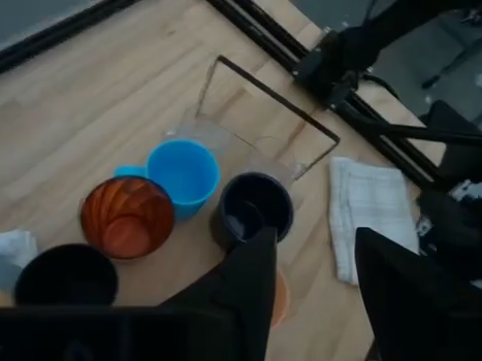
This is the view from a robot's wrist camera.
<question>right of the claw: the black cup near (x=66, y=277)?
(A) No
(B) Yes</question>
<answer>(A)</answer>
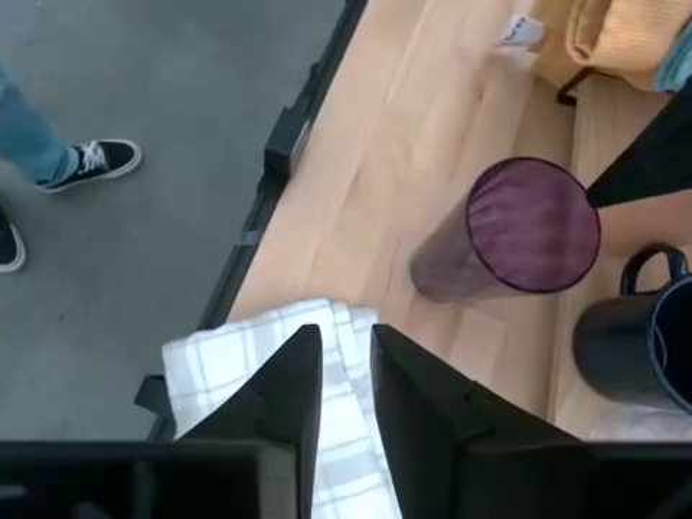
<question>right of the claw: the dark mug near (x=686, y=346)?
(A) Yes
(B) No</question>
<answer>(A)</answer>
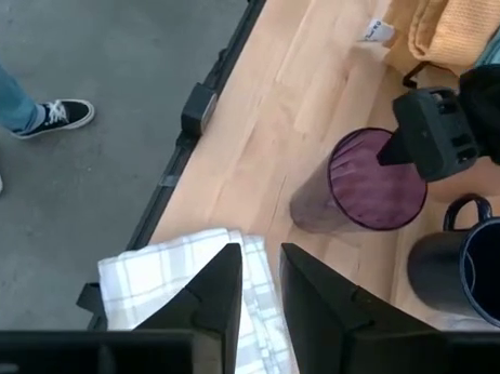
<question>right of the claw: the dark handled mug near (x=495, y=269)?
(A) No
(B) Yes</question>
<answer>(B)</answer>
